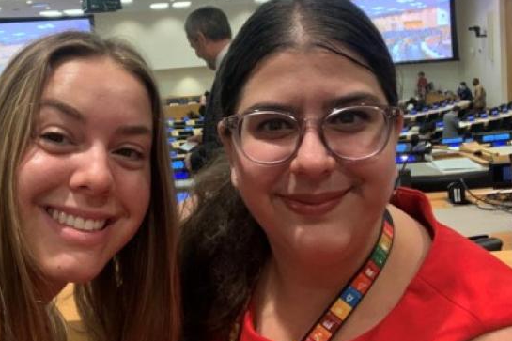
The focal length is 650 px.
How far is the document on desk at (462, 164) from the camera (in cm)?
403.9
